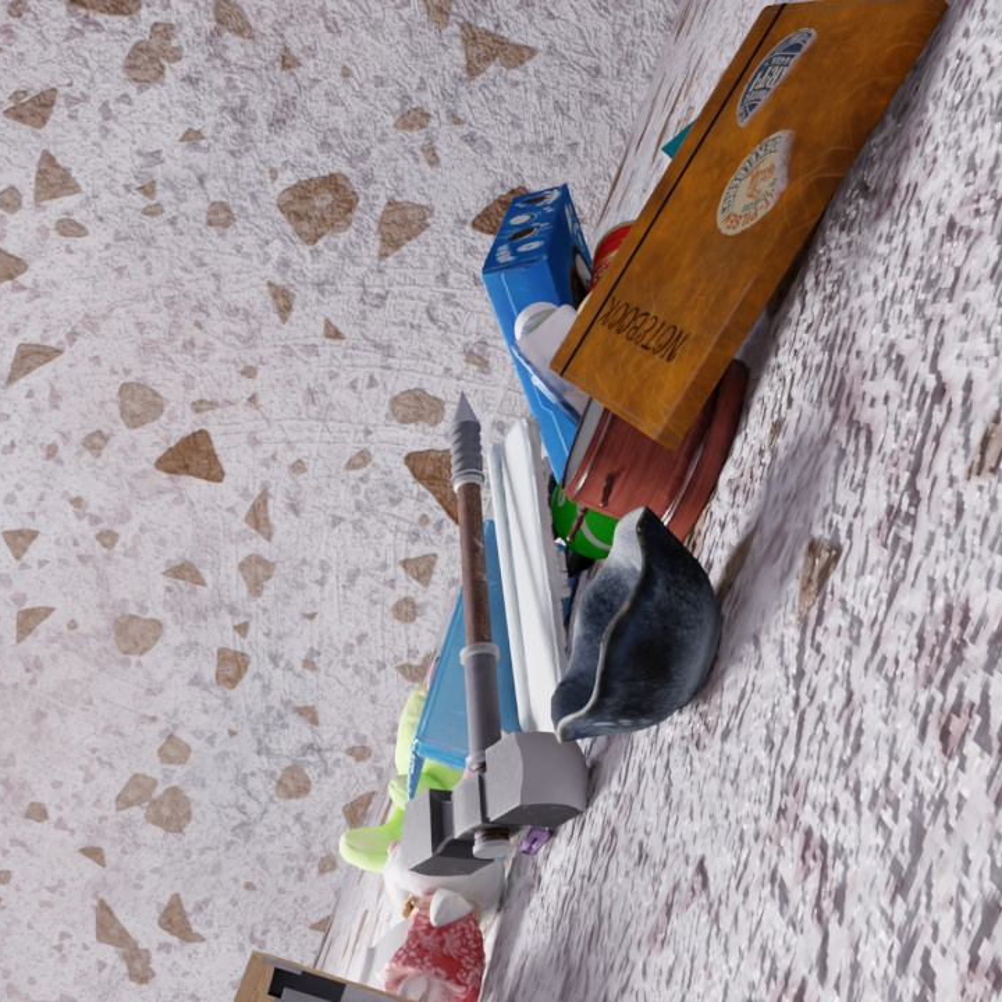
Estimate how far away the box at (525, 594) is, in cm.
86.1
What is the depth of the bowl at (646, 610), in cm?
57.5
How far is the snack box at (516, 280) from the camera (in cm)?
107.2
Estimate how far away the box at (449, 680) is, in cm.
102.5
